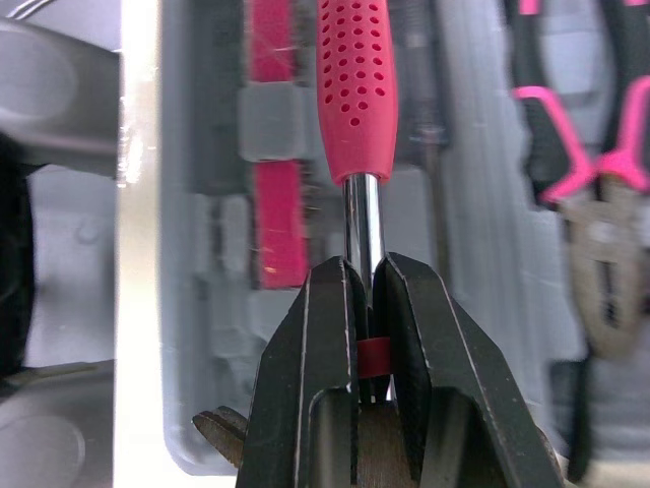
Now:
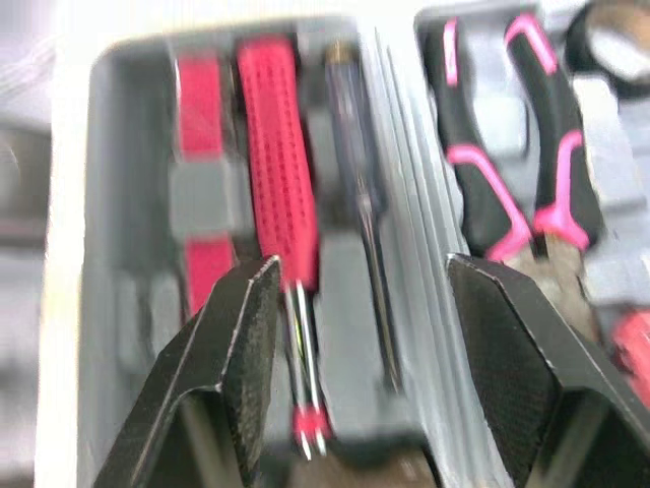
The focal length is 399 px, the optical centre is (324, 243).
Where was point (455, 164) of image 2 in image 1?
[523, 101]
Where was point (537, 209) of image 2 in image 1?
[601, 151]
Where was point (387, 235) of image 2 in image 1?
[449, 168]
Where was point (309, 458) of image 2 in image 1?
hidden
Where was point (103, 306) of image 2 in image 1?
[181, 220]
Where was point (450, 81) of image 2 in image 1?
[525, 12]
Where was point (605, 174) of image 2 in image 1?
out of view
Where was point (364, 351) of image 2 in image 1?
hidden
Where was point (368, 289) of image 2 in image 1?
[427, 218]
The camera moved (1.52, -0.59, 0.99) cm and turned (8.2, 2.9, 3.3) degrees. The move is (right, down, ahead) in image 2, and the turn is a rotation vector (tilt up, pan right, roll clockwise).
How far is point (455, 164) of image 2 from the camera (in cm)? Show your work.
Match in image 1: (523, 101)
Lens distortion: small
Corrected for the turn = (523, 101) rotated by (-8.2, -2.9, -3.3) degrees = (485, 155)
Shift in x = 485 - 455 = 30 px
Pixels from centre = 485 - 324 = 161 px
Depth = (focal length * move right - pixels from centre * move ahead) / shift = (399 * 1.52 - 161 * 0.99) / 30 = (606.48 - 159.39) / 30 = 447.09 / 30 = 14.9 cm
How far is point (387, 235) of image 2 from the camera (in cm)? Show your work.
Match in image 1: (449, 168)
Lens distortion: small
Corrected for the turn = (449, 168) rotated by (-8.2, -2.9, -3.3) degrees = (422, 220)
Shift in x = 422 - 387 = 35 px
Pixels from centre = 422 - 324 = 98 px
Depth = (focal length * move right - pixels from centre * move ahead) / shift = (399 * 1.52 - 98 * 0.99) / 35 = (606.48 - 97.02) / 35 = 509.46 / 35 = 14.6 cm
